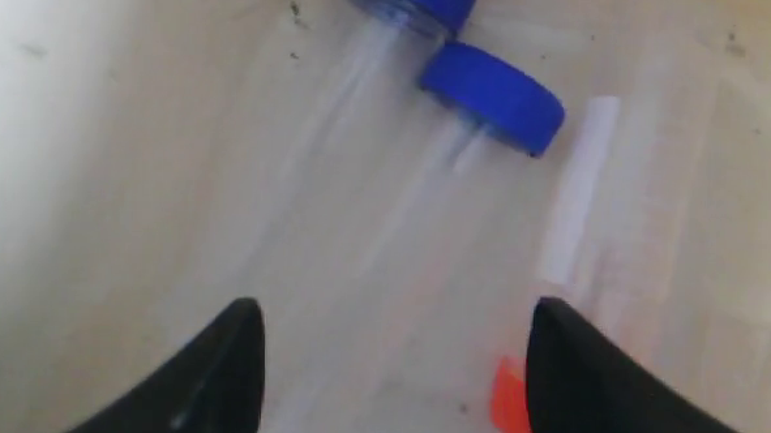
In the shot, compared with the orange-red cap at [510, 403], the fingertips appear higher.
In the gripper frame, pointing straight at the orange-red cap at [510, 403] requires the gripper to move down.
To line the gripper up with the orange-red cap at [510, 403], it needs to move 2.8 cm to the right.
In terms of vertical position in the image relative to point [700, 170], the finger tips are further down.
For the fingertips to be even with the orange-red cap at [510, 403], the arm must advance 2.9 cm.
